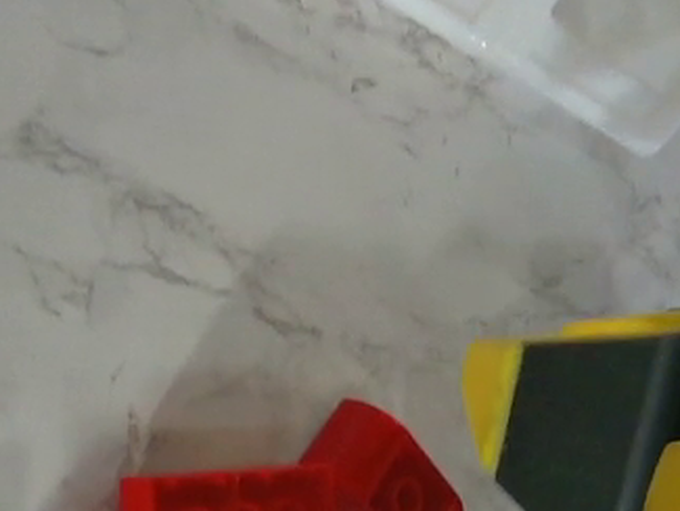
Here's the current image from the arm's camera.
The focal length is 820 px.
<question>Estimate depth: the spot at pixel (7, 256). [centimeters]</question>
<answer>The spot at pixel (7, 256) has a depth from the camera of 22.4 cm.</answer>
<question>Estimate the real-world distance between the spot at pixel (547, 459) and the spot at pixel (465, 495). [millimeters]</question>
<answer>distance from the spot at pixel (547, 459) to the spot at pixel (465, 495) is roughly 132 mm</answer>
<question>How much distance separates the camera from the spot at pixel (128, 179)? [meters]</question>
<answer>The range from the camera to the spot at pixel (128, 179) is 0.255 m.</answer>
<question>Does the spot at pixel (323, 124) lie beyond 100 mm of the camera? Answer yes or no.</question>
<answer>yes</answer>
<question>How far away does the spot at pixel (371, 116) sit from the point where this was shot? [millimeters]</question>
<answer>Relative to the camera, the spot at pixel (371, 116) sits at a depth of 335 mm.</answer>
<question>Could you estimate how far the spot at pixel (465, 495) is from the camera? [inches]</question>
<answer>The spot at pixel (465, 495) is at a depth of 12.9 in.</answer>
